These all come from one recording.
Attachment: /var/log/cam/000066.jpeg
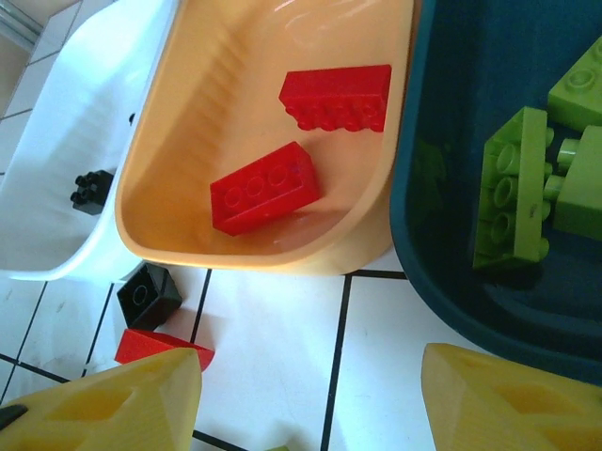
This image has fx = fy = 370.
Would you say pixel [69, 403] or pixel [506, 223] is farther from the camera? pixel [506, 223]
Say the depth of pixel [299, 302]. 20.6 cm
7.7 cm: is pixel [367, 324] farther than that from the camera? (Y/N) Y
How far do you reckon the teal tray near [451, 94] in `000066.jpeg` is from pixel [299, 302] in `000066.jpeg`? 12.9 cm
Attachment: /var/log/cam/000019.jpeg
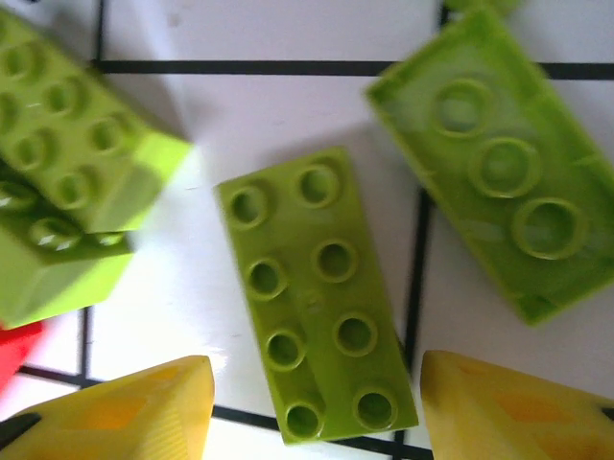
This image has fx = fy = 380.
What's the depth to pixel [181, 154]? 10.7 cm
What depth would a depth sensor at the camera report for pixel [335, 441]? 10.4 cm
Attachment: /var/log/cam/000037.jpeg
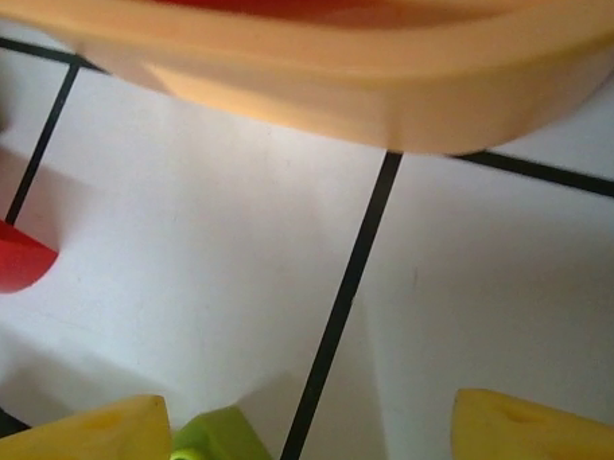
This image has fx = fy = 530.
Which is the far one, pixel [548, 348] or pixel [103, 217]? pixel [103, 217]
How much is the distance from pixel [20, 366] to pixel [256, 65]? 11.6 cm
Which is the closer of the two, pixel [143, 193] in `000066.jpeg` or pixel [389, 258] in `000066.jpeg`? pixel [389, 258] in `000066.jpeg`
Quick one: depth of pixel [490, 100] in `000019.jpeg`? 8.4 cm
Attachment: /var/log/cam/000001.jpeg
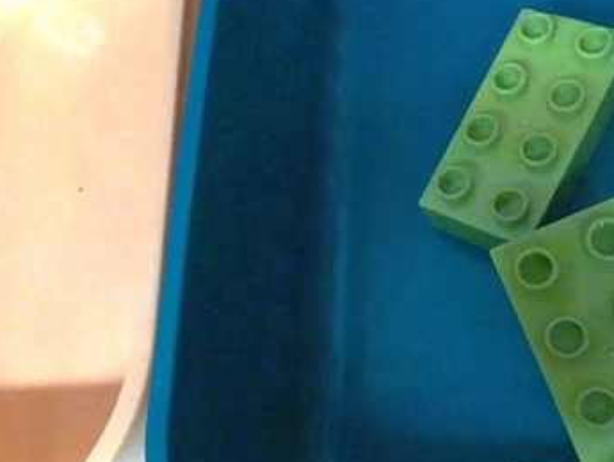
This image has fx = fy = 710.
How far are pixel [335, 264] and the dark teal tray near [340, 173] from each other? 3.0 cm
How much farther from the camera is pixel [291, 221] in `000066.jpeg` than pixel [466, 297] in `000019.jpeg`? 12.9 cm
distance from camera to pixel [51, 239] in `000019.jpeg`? 8.9 cm
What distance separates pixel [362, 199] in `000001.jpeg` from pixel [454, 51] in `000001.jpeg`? 5.5 cm
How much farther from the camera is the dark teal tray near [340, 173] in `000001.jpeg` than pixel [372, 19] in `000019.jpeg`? 12.7 cm
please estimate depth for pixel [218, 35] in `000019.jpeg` 10.5 cm
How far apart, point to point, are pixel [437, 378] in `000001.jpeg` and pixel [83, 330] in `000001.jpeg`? 12.5 cm
